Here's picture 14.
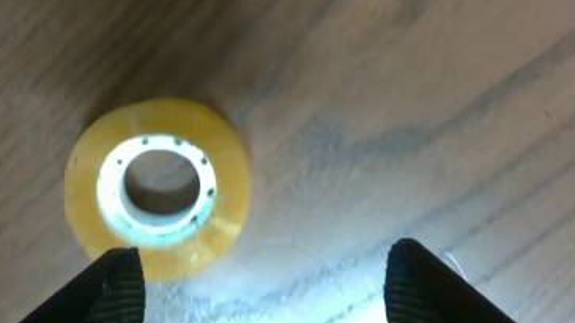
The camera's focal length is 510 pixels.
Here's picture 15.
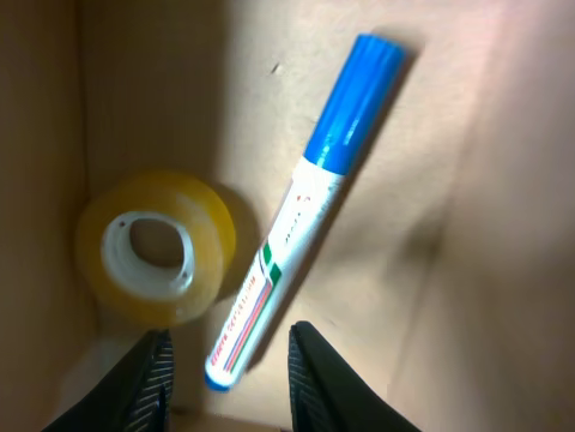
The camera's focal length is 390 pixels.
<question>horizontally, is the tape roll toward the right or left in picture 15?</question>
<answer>Left.</answer>
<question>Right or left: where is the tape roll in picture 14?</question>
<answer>Left.</answer>
